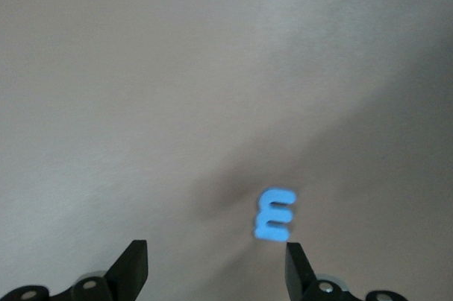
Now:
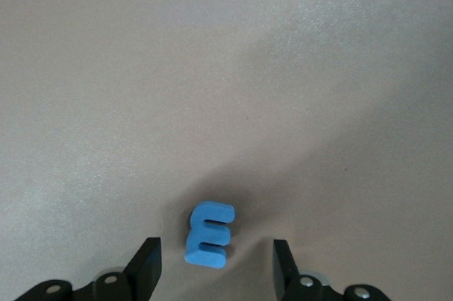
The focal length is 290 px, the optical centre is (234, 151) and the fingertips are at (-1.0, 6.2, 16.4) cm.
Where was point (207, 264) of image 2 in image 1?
[273, 238]
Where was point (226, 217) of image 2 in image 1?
[288, 199]
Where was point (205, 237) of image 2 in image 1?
[271, 216]
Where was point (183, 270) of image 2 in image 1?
[250, 245]
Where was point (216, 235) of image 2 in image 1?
[280, 214]
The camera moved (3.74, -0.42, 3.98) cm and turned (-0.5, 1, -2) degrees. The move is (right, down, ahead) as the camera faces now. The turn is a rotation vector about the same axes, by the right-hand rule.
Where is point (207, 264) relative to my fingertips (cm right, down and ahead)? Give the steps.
In image 1: (273, 238)
Lens distortion: small
With the camera's turn undone = (273, 238) rotated by (0.5, -1, 2) degrees = (265, 236)
Parallax in x = 265 − 207 = 58 px
Pixels from centre = 265 − 234 = 31 px
Depth = (focal length × move right − pixels from centre × move ahead) / parallax = (290 × 3.74 − 31 × 3.98) / 58 = (1084.6 − 123.38) / 58 = 961.22 / 58 = 16.6 cm
Right of the camera = (x − centre x) × depth / focal length = (207 − 234) × 16.6 / 290 = -1.5 cm
Down from the camera = (y − centre y) × depth / focal length = (264 − 151) × 16.6 / 290 = 6.5 cm
From the fingertips = (right, down, depth) − fingertips = (-1.5, 6.5, 16.6) − (-1.0, 6.2, 16.4) = (-0.5, 0.3, 0.2) cm
Between the fingers? yes
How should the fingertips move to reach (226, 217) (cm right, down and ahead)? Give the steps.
In image 1: (288, 199)
Lens distortion: small
With the camera's turn undone = (288, 199) rotated by (0.5, -1, 2) degrees = (281, 198)
Parallax in x = 281 − 226 = 55 px
Pixels from centre = 281 − 234 = 47 px
Depth = (focal length × move right − pixels from centre × move ahead) / parallax = (290 × 3.74 − 47 × 3.98) / 55 = (1084.6 − 187.06) / 55 = 897.54 / 55 = 16.3 cm
Right of the camera = (x − centre x) × depth / focal length = (226 − 234) × 16.3 / 290 = -0.4 cm
Down from the camera = (y − centre y) × depth / focal length = (217 − 151) × 16.3 / 290 = 3.7 cm
From the fingertips = (right, down, depth) − fingertips = (-0.4, 3.7, 16.3) − (-1.0, 6.2, 16.4) = (0.6, -2.5, -0.1) cm
Between the fingers? no
